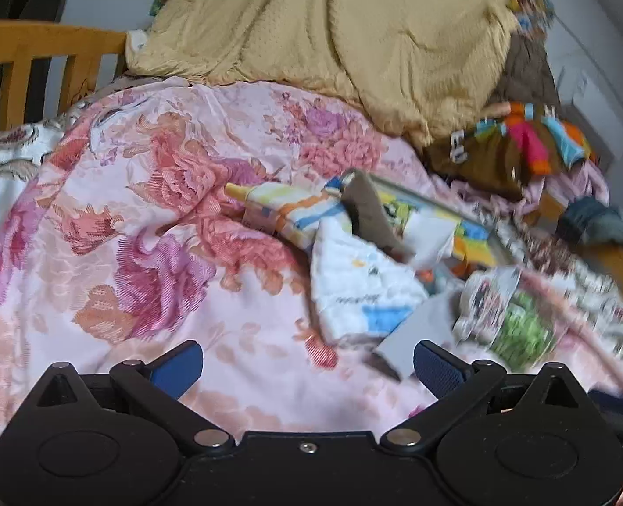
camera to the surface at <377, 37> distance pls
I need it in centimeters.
97.1 cm

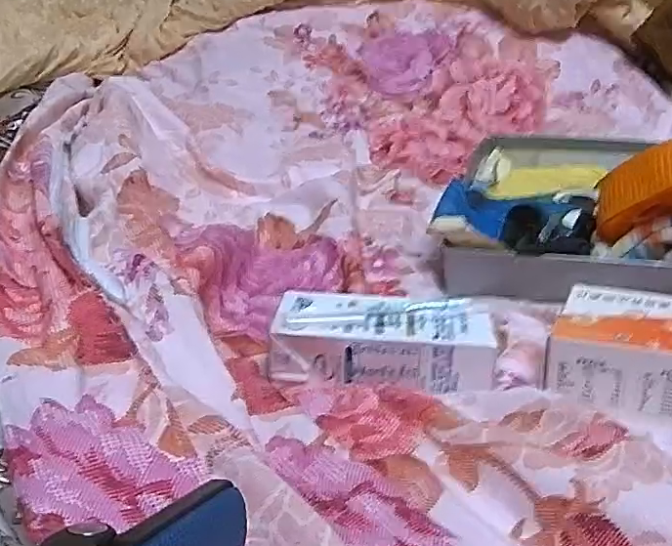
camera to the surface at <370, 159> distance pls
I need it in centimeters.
72.6 cm

